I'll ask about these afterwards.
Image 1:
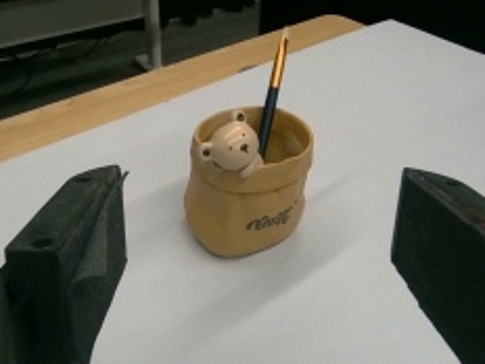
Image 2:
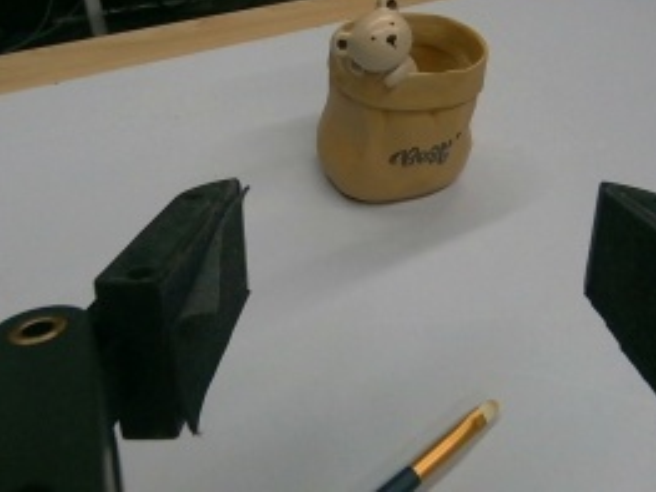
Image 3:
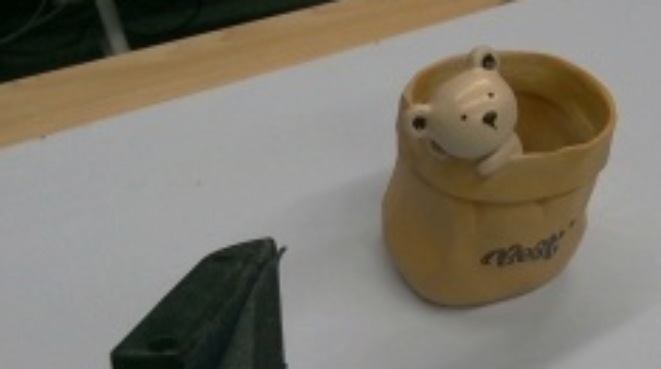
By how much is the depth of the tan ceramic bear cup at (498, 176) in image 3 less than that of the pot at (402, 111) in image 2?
0.052 metres.
